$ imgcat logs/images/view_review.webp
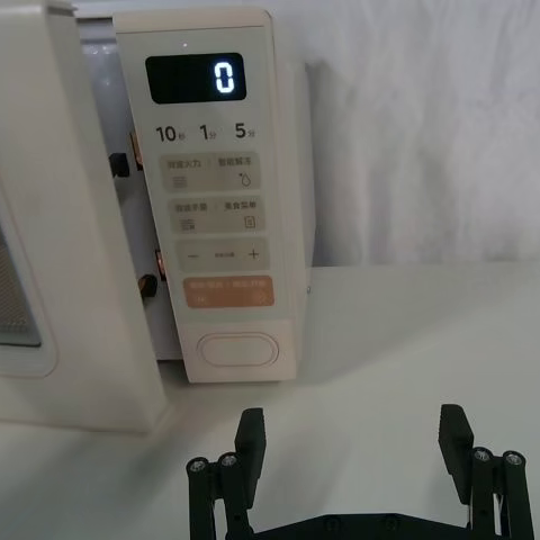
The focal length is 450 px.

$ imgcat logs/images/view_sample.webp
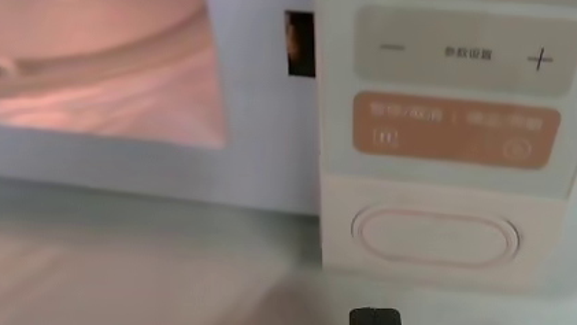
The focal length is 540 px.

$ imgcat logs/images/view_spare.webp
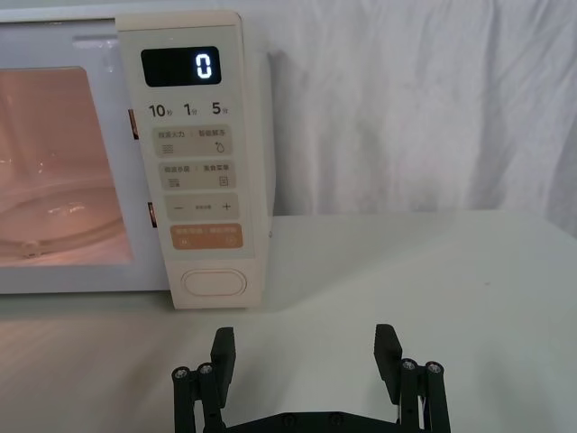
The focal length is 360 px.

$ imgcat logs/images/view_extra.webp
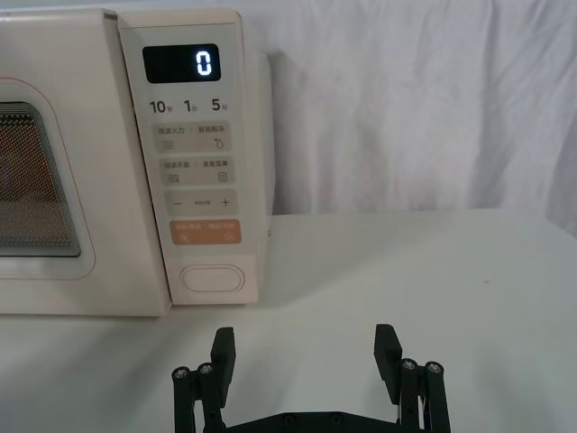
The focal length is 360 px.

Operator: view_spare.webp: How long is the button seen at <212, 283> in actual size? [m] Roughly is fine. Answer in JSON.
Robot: {"result_m": 0.06}
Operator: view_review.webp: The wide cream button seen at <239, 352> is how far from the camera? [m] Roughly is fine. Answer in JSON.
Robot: {"result_m": 0.31}
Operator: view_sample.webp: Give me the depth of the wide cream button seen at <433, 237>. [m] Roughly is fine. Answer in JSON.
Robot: {"result_m": 0.19}
